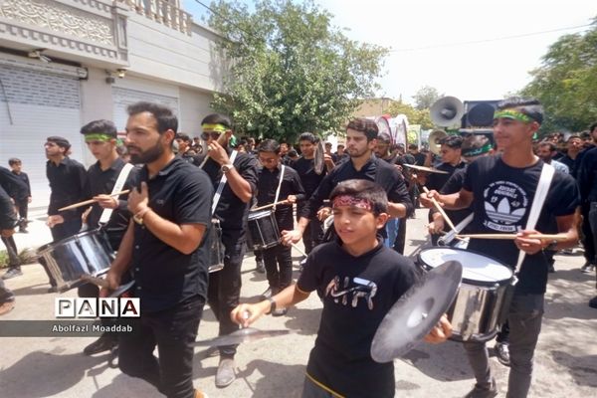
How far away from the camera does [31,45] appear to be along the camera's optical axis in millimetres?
7707

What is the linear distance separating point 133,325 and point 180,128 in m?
11.6

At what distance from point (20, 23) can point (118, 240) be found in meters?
6.76

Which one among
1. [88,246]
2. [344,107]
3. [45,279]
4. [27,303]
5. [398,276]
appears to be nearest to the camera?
[398,276]

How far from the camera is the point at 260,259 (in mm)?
6402

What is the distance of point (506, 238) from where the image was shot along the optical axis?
2.38 metres

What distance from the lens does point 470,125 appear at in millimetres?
11289

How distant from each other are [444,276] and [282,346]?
8.29 ft

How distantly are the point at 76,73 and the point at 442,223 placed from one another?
9.25 meters

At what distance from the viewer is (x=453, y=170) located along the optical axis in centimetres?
520

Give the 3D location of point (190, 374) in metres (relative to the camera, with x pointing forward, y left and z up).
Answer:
(2.30, 0.65, -1.06)

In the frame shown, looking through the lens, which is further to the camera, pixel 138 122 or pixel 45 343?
pixel 45 343

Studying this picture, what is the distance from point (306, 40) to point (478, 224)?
1744cm

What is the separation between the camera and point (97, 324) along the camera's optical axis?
13.3 feet

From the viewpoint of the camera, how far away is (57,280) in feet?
10.3

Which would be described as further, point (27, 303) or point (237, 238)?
point (27, 303)

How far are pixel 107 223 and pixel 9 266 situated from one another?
4460 mm

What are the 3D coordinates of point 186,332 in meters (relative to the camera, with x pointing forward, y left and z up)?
(2.24, 0.66, -0.79)

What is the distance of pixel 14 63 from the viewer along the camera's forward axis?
7852 millimetres

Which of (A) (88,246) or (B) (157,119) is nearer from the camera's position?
(B) (157,119)

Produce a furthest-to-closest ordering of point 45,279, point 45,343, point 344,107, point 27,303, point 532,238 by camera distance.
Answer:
point 344,107, point 45,279, point 27,303, point 45,343, point 532,238

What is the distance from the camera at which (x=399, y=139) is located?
1825cm

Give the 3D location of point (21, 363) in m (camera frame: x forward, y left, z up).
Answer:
(3.53, 2.56, -1.52)
